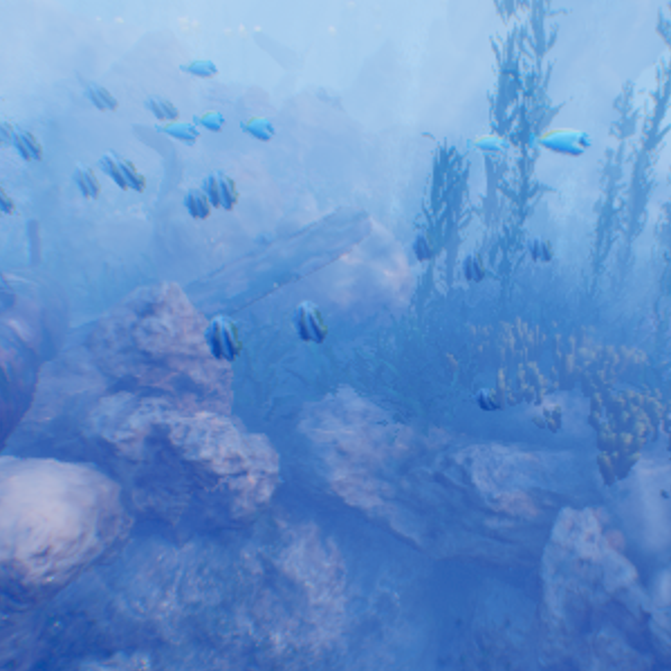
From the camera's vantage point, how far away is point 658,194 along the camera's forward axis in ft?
105

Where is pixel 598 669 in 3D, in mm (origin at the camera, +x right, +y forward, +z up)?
(3700, 9287, -4768)

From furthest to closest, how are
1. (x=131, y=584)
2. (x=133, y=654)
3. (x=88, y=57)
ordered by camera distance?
1. (x=88, y=57)
2. (x=131, y=584)
3. (x=133, y=654)

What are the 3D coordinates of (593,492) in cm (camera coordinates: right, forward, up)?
(404, 1053, -247)

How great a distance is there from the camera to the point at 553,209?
28214 millimetres

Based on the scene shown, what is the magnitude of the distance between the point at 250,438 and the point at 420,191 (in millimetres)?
16060

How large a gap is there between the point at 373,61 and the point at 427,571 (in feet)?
102

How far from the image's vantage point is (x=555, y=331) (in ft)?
46.5

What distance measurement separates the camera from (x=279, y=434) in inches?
501

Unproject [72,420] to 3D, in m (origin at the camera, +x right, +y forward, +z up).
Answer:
(-3.50, 10.89, -1.26)

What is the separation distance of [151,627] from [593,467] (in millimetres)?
6914

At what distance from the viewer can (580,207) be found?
1177 inches

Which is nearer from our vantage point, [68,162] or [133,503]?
[133,503]

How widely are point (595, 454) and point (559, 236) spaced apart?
14519 millimetres

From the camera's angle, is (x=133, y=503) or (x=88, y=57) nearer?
(x=133, y=503)

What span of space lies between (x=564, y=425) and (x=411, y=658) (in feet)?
15.9

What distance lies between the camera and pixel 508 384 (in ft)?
40.8

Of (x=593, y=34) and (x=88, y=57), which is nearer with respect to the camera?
(x=593, y=34)

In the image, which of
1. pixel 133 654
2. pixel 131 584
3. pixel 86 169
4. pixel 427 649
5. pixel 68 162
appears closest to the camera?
pixel 133 654

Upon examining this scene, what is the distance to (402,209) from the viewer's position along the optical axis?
25.1 meters

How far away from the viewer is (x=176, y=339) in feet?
36.3

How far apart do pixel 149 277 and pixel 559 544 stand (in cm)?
1123

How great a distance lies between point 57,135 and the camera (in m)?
27.9
